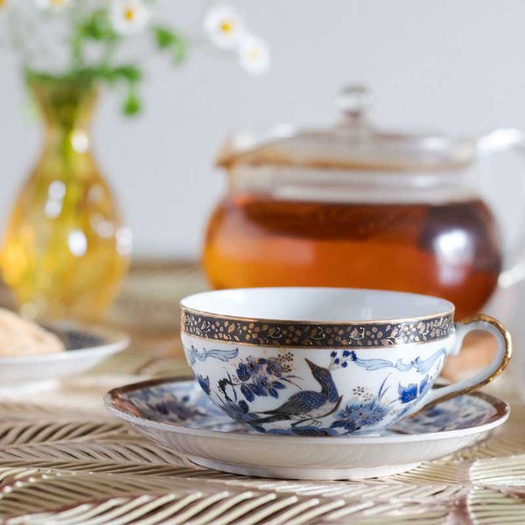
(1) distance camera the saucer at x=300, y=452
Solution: 54 cm
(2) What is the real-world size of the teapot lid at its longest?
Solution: 12 cm
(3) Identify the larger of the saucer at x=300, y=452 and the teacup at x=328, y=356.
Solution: The saucer
